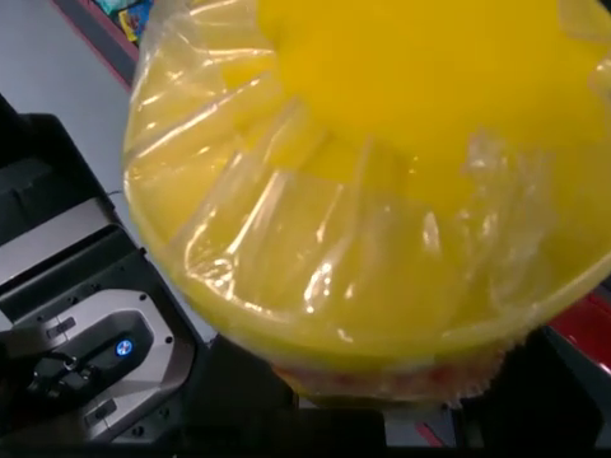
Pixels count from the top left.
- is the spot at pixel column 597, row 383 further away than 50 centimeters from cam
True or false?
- False.
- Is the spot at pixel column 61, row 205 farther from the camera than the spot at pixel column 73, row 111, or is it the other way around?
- The spot at pixel column 73, row 111.
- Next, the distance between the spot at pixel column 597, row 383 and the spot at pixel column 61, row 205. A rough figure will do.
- 55 centimeters.
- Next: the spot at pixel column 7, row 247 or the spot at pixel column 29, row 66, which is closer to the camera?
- The spot at pixel column 7, row 247.
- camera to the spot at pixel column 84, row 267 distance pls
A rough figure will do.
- 48 centimeters.
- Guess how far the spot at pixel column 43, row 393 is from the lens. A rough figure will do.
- 39 centimeters.
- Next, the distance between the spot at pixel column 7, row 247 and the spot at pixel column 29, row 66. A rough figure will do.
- 200 centimeters.
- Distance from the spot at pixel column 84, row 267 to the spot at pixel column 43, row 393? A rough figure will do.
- 14 centimeters.
